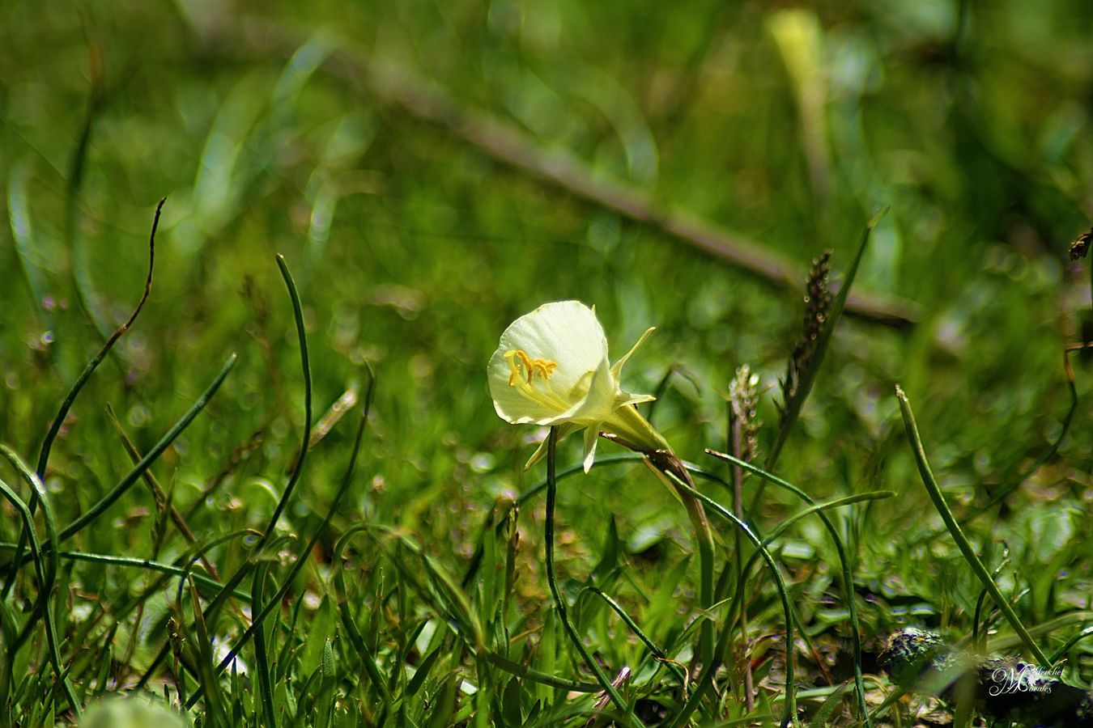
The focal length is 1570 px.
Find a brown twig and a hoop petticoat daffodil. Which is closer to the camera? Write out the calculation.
Brown twig: at (159, 491), depth ≈ 26.5 cm
Hoop petticoat daffodil: at (566, 380), depth ≈ 23.9 cm
Compare the depths: 23.9 < 26.5
Closer: hoop petticoat daffodil
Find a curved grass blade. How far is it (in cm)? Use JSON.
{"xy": [308, 548], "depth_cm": 23.5}
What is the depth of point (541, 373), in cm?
23.7
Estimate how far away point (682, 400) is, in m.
0.341
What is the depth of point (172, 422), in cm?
32.4
